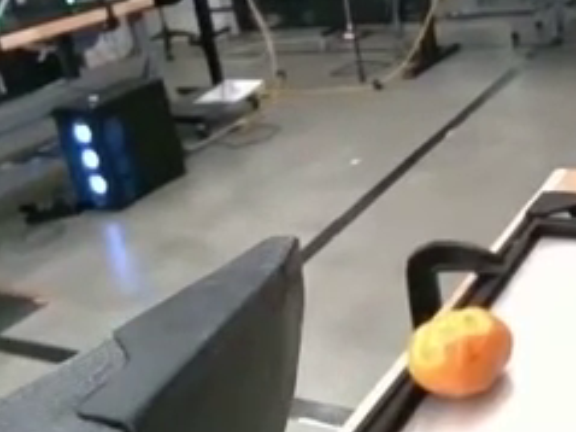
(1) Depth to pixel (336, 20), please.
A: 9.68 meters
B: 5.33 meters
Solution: B
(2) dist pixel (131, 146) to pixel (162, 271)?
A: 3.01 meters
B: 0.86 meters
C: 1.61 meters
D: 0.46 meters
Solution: B
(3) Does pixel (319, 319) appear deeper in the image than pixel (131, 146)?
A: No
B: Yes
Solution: A
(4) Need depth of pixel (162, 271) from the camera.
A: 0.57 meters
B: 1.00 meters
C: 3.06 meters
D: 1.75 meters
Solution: C
